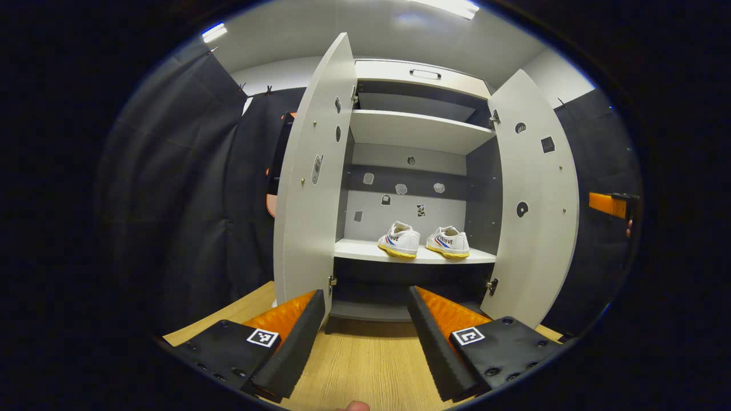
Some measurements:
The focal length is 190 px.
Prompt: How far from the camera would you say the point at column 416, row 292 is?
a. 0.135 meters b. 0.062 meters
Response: a.

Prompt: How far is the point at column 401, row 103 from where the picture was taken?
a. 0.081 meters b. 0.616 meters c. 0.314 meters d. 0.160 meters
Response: b.

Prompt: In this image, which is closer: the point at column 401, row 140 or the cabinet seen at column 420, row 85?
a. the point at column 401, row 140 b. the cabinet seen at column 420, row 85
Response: b.

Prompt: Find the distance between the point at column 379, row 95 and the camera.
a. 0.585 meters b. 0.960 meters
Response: a.

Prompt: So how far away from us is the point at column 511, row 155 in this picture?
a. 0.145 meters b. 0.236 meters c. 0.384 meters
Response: c.

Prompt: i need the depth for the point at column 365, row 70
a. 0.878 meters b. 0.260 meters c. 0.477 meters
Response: c.

